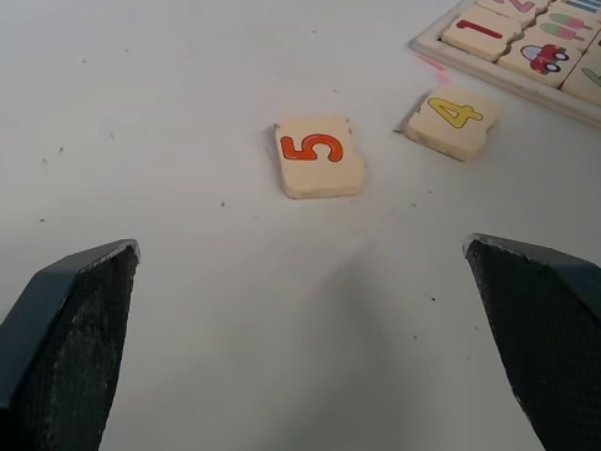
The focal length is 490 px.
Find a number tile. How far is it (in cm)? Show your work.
Position in the image: (322, 165)
Opposite edges: (281, 159), (356, 153)
Size in the image = sqrt((356 - 281)^2 + (159 - 153)^2) = 75 px
Physical size ≈ 2.7 cm
Distance from the camera = focal length * physical size / size in the image = 490 * 2.7 / 75 = 17.6 cm
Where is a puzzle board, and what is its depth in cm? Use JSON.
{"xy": [558, 29], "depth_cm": 23.4}
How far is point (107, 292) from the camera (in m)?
0.084
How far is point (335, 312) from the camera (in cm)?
13.2
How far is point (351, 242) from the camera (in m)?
0.149
